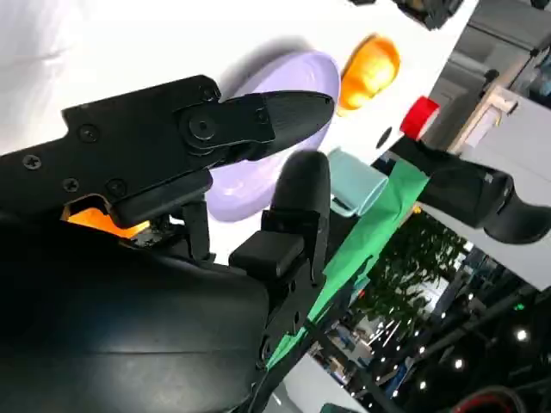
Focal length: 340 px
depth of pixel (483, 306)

408.9 centimetres or so.

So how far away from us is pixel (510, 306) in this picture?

I'd estimate 398.3 centimetres.

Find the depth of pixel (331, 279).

Looks like 96.6 centimetres.

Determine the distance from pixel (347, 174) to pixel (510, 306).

Around 453.3 centimetres.

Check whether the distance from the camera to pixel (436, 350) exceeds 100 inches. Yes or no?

Yes.

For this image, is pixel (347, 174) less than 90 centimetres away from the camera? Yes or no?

Yes.

